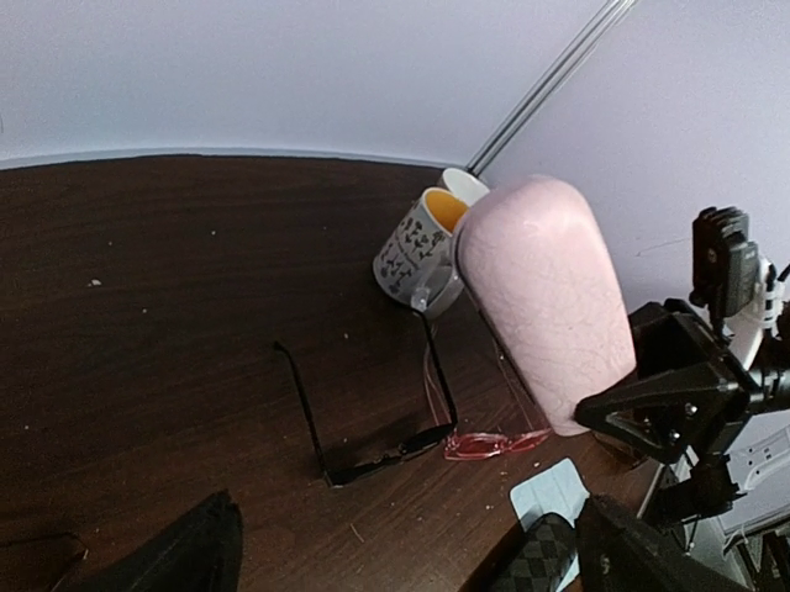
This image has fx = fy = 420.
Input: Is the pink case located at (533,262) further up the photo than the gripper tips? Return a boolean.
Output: true
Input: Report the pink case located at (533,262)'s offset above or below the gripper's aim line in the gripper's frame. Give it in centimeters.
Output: up 4.0 cm
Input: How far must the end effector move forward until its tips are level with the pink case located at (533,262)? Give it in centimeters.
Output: 8.3 cm
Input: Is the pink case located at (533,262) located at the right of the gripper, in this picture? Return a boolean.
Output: true
